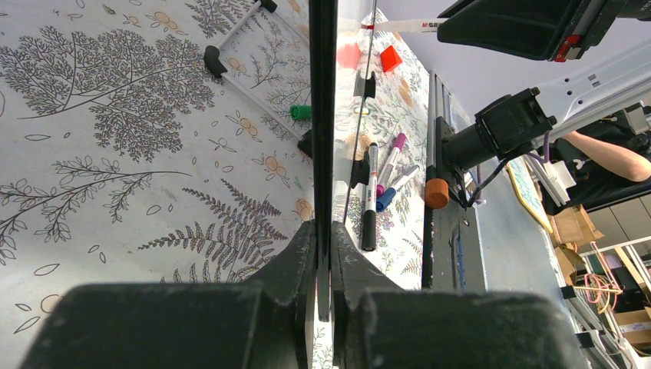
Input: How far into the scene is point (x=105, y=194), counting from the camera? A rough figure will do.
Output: 16 cm.
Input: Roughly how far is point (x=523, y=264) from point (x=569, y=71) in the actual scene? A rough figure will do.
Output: 45 cm.
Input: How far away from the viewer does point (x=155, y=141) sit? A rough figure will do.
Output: 19 cm.
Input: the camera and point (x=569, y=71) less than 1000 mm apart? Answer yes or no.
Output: Yes.
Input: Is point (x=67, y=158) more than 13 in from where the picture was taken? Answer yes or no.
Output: No.
